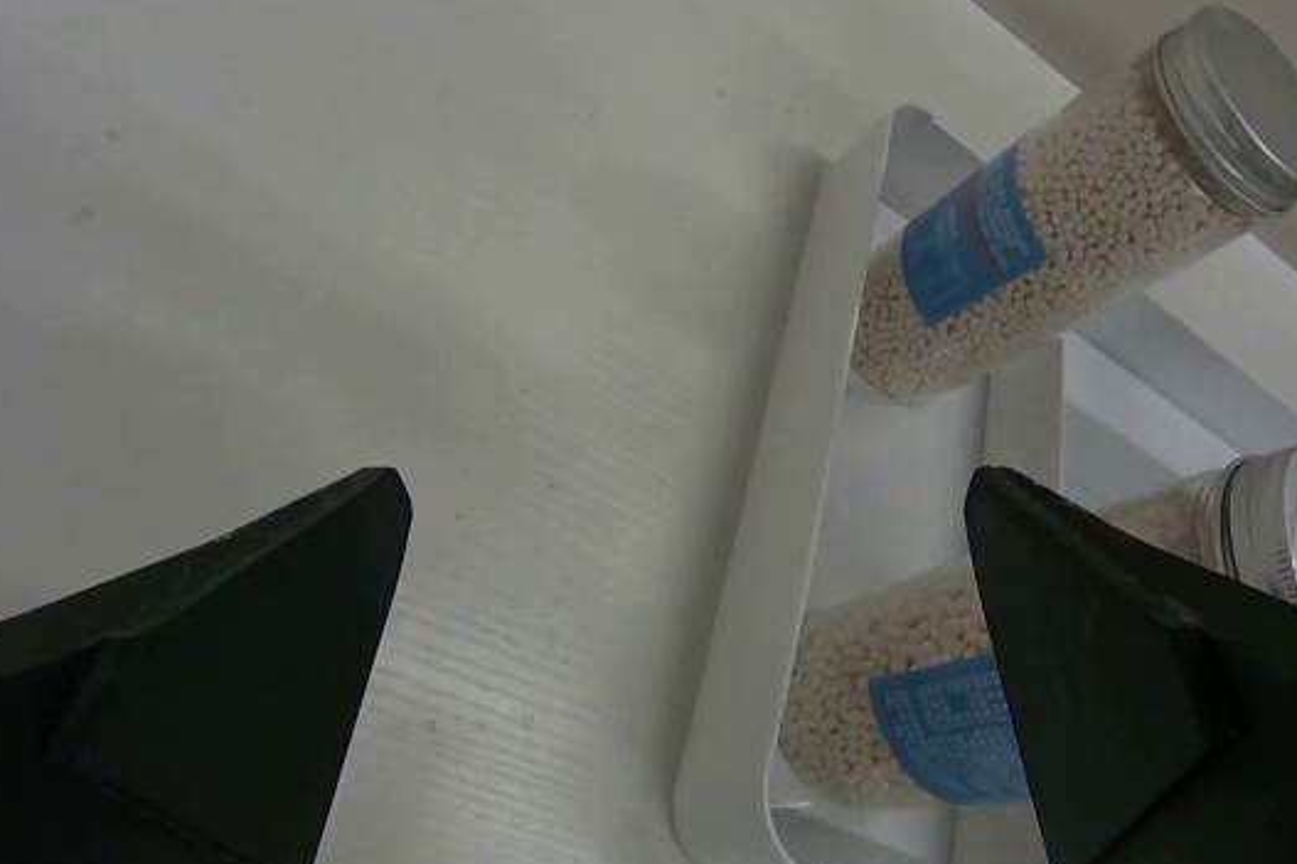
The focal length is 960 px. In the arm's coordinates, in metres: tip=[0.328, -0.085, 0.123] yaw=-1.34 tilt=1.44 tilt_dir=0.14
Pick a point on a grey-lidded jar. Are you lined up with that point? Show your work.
Grey-lidded jar: at (1204, 141)
Spot straight below the gripper: (437, 650)
Error right in the image ≈ 0.128 m
Error up in the image ≈ 0.112 m
Image right, in the arm's axes = (cos(yaw), sin(yaw)) = (cos(-1.34), sin(-1.34)) = (0.229, -0.973)
Image up, in the arm's axes = (-sin(yaw), cos(yaw)) = (0.973, 0.229)
Move = error right × image right + error up × image up = 0.128 × (0.229, -0.973) + 0.112 × (0.973, 0.229) = (0.138, -0.099) m
Goal = tip + move = (0.328, -0.085) + (0.138, -0.099) = (0.466, -0.184) m
Length of the move = √(0.138² + (-0.099)²) = 0.170 m
Lined up (within 0.02 m)? 0.170 ≥ 0.02, so no
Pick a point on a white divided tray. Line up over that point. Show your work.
White divided tray: at (860, 478)
Spot straight below the gripper: (437, 650)
Error right in the image ≈ 0.135 m
Error up in the image ≈ 0.077 m
Image right, in the arm's axes = (cos(yaw), sin(yaw)) = (cos(-1.34), sin(-1.34)) = (0.229, -0.973)
Image up, in the arm's axes = (-sin(yaw), cos(yaw)) = (0.973, 0.229)
Move = error right × image right + error up × image up = 0.135 × (0.229, -0.973) + 0.077 × (0.973, 0.229) = (0.106, -0.114) m
Goal = tip + move = (0.328, -0.085) + (0.106, -0.114) = (0.434, -0.199) m
Length of the move = √(0.106² + (-0.114)²) = 0.156 m
Lined up to begin with (within 0.02 m)? 0.156 ≥ 0.02, so no
